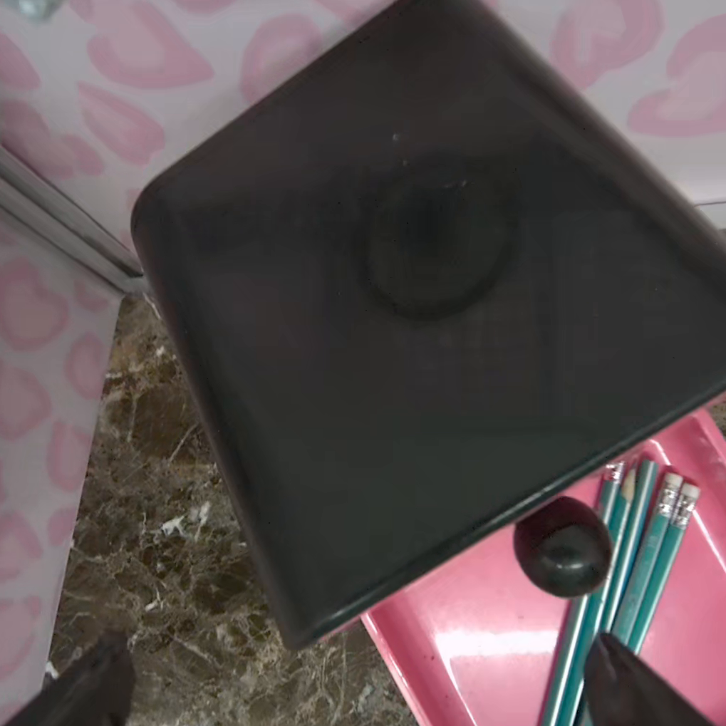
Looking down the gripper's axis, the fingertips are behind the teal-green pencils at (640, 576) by 4 in.
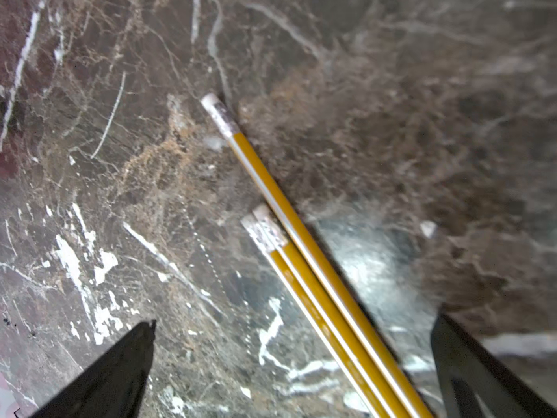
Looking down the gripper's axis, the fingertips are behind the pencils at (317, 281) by 1 in.
